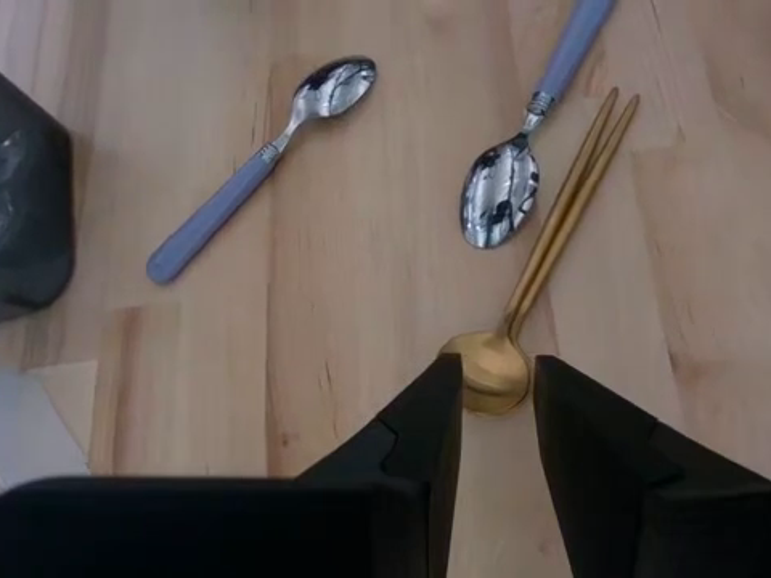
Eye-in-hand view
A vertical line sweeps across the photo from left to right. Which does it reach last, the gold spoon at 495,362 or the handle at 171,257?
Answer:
the gold spoon
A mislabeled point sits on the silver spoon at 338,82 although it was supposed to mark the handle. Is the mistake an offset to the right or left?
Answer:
right
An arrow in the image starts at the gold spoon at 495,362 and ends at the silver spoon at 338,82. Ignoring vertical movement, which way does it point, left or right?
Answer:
left
